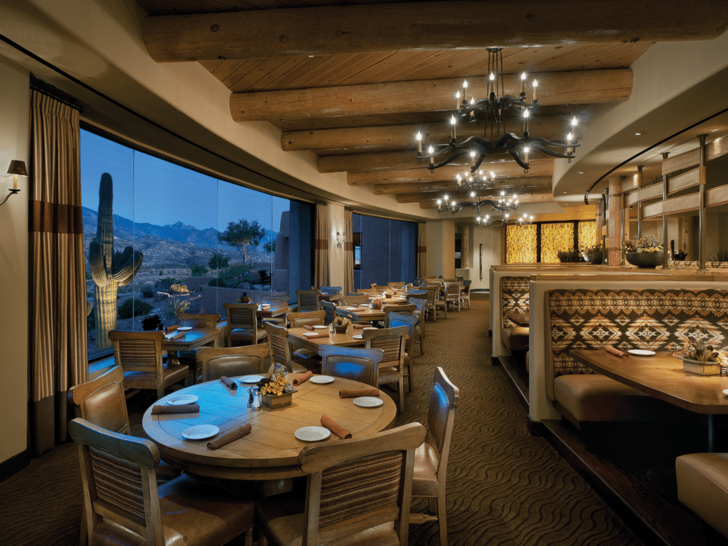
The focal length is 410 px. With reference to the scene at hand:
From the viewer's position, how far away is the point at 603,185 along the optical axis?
9346 millimetres

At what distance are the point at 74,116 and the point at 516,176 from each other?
8767mm

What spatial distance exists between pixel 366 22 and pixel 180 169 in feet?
14.6

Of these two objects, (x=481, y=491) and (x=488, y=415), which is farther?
(x=488, y=415)

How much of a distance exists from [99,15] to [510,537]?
446 centimetres

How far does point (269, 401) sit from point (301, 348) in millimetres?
2616

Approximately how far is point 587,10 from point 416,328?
4.19m

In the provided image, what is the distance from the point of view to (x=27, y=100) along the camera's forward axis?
10.8 feet

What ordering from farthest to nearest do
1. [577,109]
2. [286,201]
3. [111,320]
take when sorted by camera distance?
[286,201] → [577,109] → [111,320]

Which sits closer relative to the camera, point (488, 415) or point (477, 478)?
point (477, 478)

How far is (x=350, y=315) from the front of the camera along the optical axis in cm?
567

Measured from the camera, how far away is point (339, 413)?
212cm

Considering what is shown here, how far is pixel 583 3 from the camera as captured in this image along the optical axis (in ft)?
10.3

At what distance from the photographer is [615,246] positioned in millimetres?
8470

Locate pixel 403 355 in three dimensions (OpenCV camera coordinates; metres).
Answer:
(0.41, 0.86, 4.26)

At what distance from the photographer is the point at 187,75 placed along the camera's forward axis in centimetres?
427

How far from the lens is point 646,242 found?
5.58 metres

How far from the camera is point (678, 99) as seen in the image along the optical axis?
3.96 m

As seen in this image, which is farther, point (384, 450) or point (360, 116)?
point (360, 116)

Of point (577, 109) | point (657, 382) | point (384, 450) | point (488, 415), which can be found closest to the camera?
point (384, 450)

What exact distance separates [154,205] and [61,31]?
3.49m

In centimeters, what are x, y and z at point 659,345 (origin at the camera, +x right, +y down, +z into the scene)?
(248, 61, 343)

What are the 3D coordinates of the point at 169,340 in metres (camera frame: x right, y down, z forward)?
(-2.06, 0.72, 4.29)
